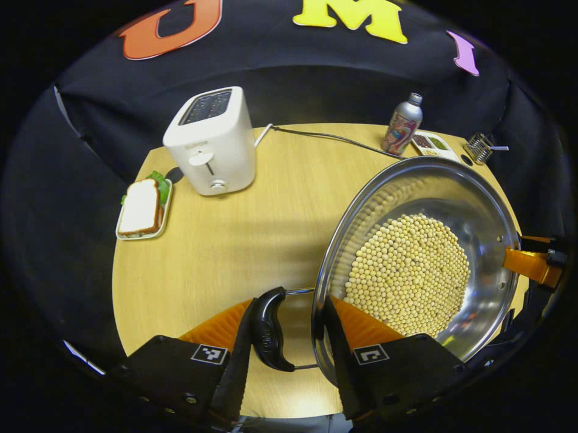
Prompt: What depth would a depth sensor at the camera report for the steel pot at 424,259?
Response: 7 inches or so.

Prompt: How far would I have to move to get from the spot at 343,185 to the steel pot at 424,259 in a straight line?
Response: approx 6 inches

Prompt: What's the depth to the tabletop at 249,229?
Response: Estimated at 9 inches.

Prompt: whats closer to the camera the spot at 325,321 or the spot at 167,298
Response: It looks like the spot at 325,321 is nearer.

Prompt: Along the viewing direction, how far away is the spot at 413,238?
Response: Approximately 7 inches.

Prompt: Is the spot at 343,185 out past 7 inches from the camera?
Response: yep

